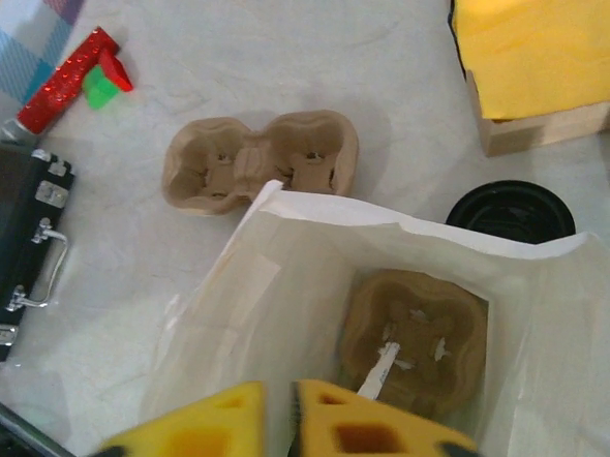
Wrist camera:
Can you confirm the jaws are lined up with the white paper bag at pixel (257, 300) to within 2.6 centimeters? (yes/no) no
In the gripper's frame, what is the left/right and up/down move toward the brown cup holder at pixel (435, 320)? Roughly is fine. right 14 centimeters; down 14 centimeters
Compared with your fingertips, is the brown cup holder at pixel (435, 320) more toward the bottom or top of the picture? top
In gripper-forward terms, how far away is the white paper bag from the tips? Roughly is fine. 10 centimeters
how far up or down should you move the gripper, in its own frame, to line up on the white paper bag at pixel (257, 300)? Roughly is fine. down 4 centimeters
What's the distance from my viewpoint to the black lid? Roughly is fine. 32 centimeters
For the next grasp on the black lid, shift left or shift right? right
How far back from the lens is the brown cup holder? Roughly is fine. 35 centimeters
